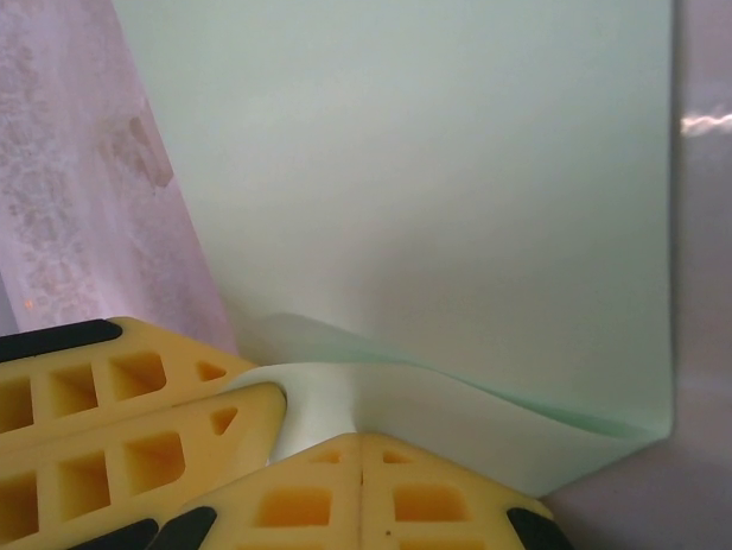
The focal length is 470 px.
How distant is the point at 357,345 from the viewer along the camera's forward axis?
0.083 meters

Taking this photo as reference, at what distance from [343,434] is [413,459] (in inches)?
0.65

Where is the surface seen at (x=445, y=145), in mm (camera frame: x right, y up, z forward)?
(10, 17, 61)

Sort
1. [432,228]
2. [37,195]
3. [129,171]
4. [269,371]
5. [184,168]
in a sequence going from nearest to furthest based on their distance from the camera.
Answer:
[432,228], [269,371], [184,168], [129,171], [37,195]

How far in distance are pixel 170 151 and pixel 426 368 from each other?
89 mm

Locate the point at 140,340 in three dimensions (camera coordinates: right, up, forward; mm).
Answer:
(-47, -14, 96)

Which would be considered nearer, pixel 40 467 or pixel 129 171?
pixel 40 467

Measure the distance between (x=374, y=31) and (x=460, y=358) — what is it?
48 mm

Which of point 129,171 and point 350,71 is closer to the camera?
point 350,71

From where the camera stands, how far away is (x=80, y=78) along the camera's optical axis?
0.508 ft

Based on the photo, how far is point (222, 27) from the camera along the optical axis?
9.0cm

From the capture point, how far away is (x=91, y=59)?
142mm

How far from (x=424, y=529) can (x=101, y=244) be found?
17.8 cm

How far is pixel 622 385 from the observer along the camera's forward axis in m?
0.052

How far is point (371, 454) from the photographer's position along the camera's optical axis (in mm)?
79

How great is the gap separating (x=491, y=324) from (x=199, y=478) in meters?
0.055

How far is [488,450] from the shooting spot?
0.069 metres

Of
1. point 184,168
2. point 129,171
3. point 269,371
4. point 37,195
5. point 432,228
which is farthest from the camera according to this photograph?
point 37,195

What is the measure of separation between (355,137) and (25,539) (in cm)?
7.7

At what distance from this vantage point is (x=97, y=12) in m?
0.130

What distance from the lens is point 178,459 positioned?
0.085 m

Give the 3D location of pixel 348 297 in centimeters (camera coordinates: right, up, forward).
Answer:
(-0.3, -0.4, 8.2)

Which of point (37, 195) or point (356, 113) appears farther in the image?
point (37, 195)
